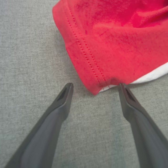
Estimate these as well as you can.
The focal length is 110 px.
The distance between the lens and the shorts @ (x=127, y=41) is one hundred six millimetres.
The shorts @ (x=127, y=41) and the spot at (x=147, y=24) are forty-seven millimetres apart.
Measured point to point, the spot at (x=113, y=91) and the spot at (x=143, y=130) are fifty-eight millimetres apart.
